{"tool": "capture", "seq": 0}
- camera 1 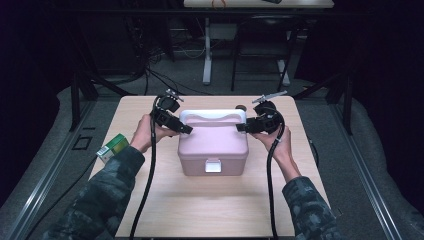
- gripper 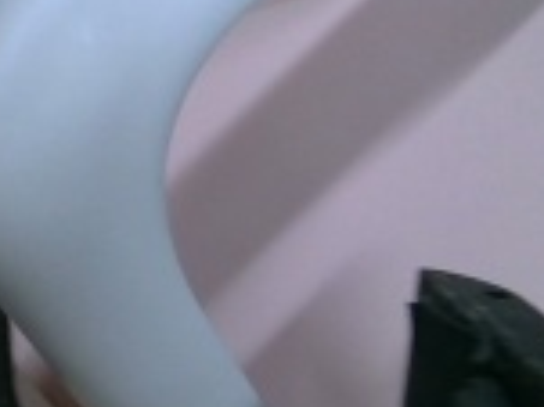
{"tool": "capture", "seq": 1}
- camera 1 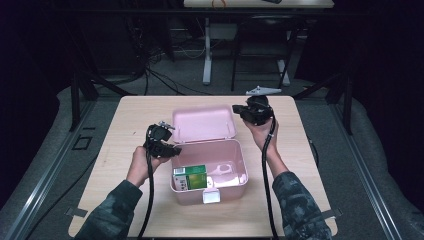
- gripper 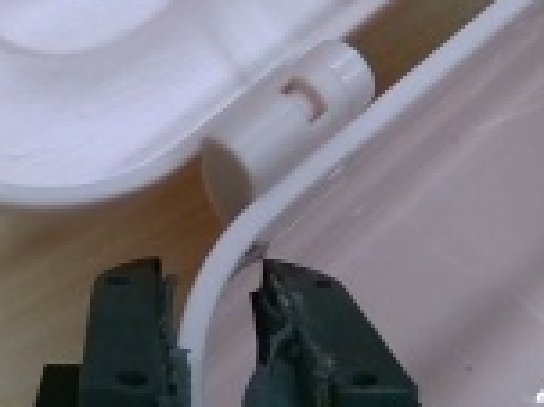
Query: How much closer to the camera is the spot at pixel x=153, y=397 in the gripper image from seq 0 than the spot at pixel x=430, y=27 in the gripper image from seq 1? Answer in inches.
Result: 7.0
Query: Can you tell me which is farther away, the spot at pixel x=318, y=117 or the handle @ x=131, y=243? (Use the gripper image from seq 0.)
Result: spot at pixel x=318, y=117
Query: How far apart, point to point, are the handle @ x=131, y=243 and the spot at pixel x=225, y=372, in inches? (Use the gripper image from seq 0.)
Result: 1.0
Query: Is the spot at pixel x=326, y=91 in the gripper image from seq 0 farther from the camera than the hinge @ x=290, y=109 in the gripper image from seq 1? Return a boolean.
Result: true
